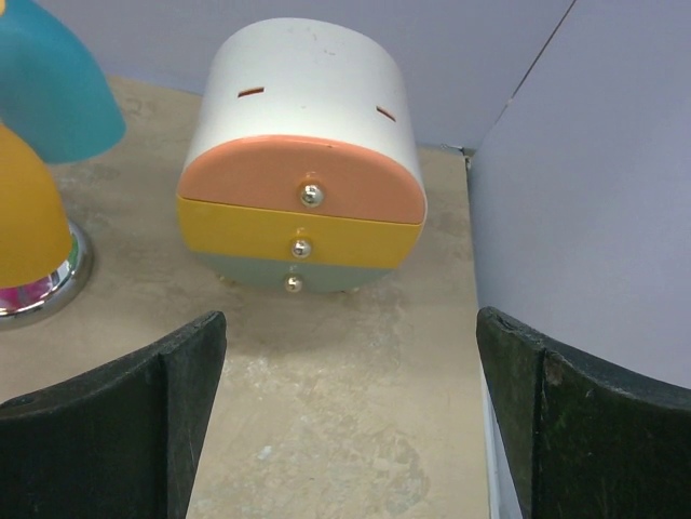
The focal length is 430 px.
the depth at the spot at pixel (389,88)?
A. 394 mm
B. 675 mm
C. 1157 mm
A
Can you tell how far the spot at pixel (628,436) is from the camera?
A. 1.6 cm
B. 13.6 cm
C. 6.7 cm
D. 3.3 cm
C
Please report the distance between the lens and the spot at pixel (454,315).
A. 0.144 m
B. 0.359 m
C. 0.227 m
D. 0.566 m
D
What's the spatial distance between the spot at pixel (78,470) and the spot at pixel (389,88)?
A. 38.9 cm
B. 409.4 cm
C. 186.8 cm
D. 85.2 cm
A
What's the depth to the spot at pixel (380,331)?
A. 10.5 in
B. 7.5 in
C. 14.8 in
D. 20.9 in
D
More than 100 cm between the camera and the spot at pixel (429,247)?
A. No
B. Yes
A
